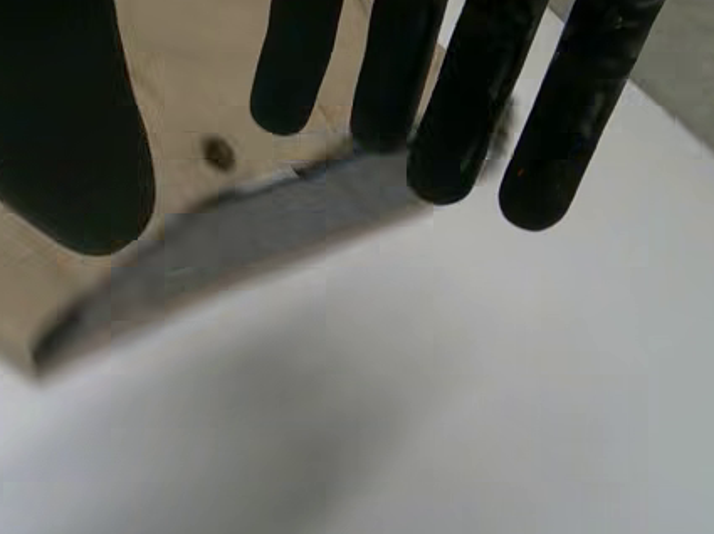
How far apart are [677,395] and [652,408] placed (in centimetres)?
3.0

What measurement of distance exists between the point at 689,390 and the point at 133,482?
0.334 meters

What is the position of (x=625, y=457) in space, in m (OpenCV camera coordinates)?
(0.140, 0.099, 0.357)

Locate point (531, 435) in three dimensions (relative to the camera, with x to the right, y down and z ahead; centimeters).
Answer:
(8.5, 8.3, 33.4)

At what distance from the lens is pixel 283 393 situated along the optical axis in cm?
28.3

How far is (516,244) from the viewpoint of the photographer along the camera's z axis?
16.53 inches

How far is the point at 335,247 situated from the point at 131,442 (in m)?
0.145

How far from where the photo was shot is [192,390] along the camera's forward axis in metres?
0.264

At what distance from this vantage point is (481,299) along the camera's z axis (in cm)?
37.3

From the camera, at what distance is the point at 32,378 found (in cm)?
24.0

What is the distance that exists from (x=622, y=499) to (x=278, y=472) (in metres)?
0.182

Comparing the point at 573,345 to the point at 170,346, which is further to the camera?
the point at 573,345

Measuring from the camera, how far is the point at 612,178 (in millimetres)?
537

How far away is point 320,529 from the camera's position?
260mm

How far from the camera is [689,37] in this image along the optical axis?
26.19 inches

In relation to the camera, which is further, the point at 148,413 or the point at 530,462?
the point at 530,462

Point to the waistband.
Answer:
[242,232]

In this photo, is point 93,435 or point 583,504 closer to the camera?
point 93,435
